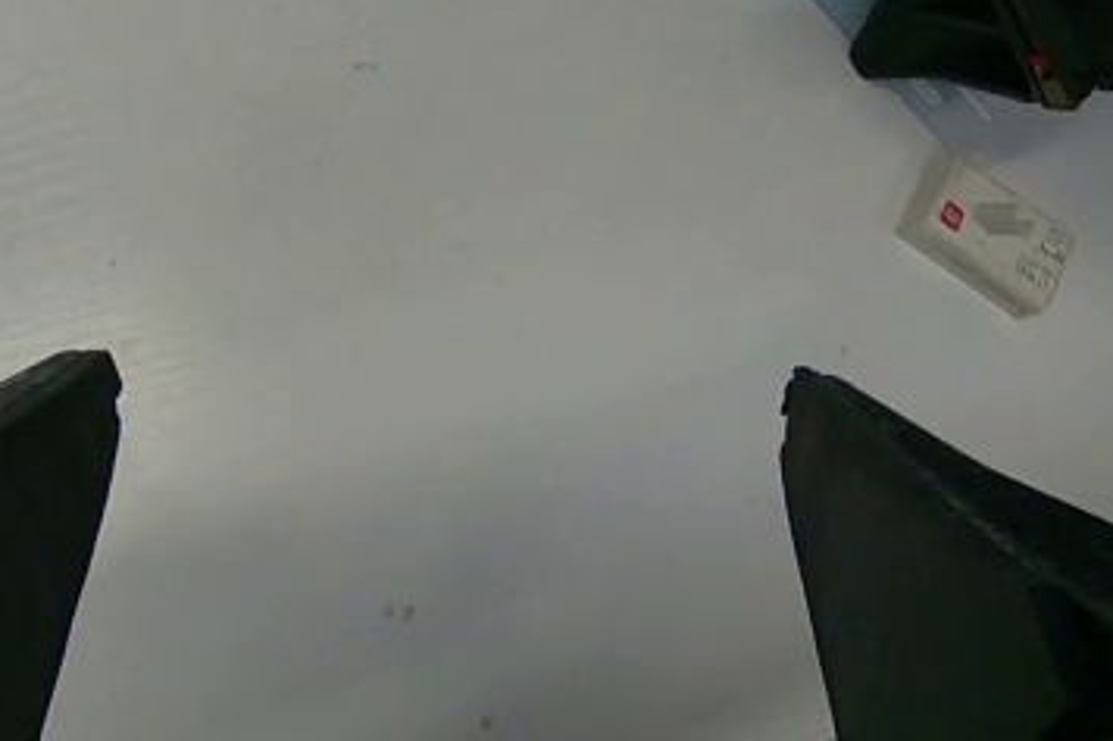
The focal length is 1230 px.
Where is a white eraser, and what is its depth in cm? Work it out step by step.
Position in the image: (973, 226)
Endpoints: (918, 189), (1057, 284)
Apparent span = sqrt((1057 - 918)^2 + (284 - 189)^2) = 168 px
Actual span ≈ 5.6 cm
Distance from the camera = focal length * actual span / apparent span = 1230 * 5.6 / 168 = 41.0 cm
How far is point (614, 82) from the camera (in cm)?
39.3
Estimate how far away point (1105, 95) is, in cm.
44.2
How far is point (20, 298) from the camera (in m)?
0.335
